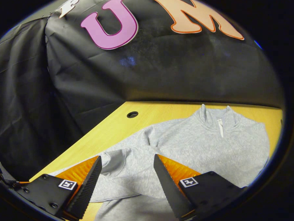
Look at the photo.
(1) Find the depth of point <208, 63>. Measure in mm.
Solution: 310 mm.
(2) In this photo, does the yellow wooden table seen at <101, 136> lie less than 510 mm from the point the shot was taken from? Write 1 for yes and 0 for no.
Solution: 1
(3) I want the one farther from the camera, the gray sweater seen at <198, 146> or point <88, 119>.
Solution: Point <88, 119>.
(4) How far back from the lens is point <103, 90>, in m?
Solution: 0.475 m.
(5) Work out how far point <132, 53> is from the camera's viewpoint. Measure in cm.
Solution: 35.2 cm.
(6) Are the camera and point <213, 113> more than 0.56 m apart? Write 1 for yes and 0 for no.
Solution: 0
